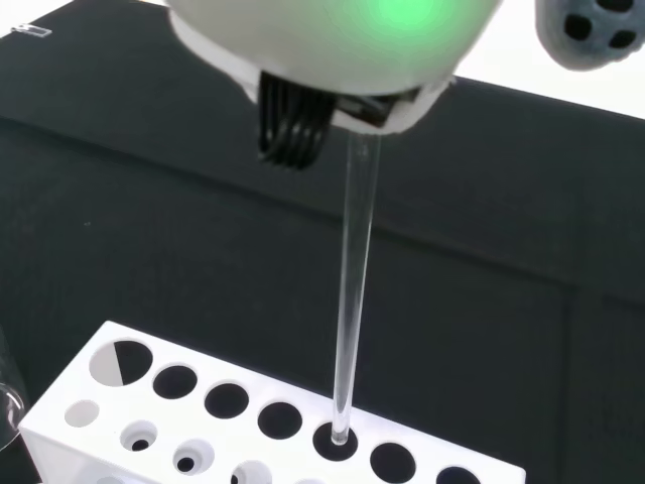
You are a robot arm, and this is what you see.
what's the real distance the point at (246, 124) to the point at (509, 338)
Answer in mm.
360mm.
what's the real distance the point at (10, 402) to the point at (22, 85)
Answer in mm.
433mm.
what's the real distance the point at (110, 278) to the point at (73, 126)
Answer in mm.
230mm.
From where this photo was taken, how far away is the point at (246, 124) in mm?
668mm.
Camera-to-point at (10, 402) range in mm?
381mm.
